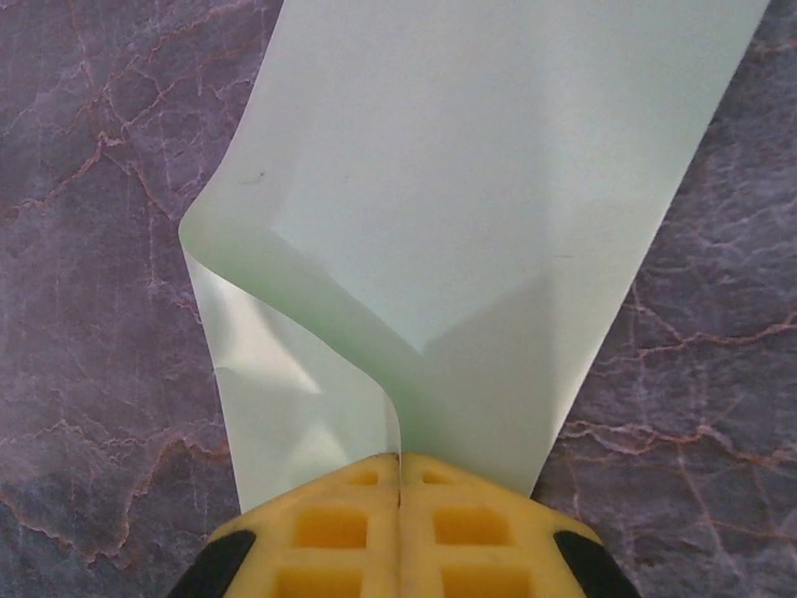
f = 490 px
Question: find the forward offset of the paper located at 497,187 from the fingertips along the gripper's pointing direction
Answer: 2.0 centimetres

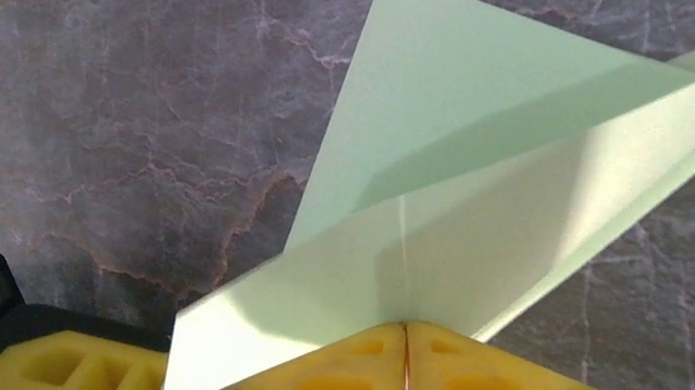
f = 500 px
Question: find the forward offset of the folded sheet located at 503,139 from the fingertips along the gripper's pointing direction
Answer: 2.7 centimetres

